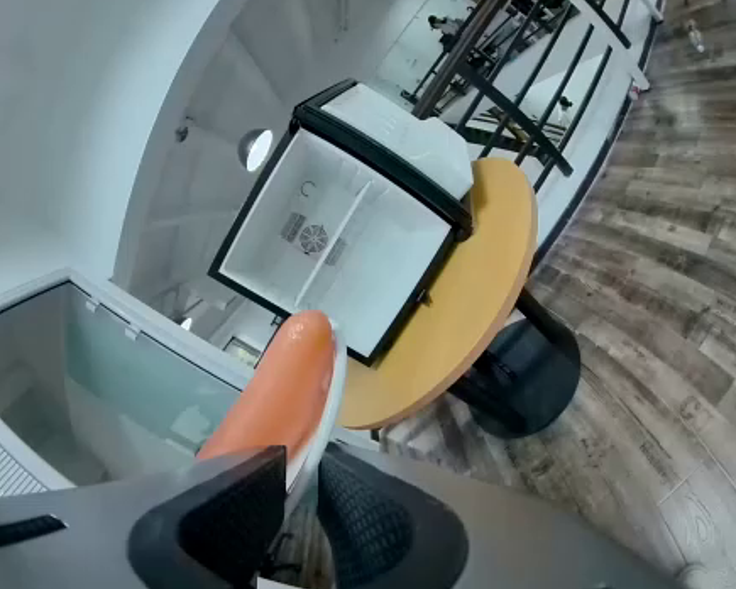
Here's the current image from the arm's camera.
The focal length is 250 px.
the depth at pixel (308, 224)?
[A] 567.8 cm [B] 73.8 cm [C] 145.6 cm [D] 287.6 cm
[B]
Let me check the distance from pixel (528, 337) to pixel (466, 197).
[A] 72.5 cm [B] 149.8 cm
[A]
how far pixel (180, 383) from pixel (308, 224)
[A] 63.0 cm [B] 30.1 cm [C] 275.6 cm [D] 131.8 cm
[D]
